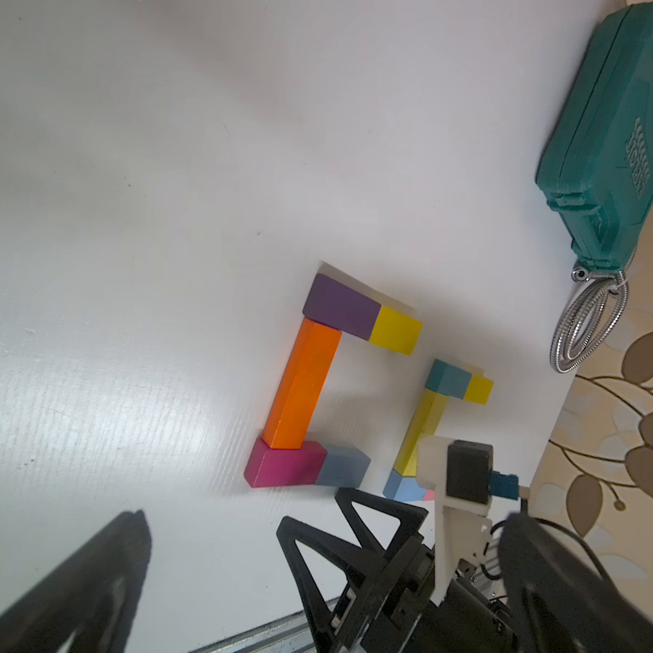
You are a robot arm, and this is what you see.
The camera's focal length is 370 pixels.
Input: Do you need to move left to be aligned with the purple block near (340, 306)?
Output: no
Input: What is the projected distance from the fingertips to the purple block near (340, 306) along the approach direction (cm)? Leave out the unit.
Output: 17.4
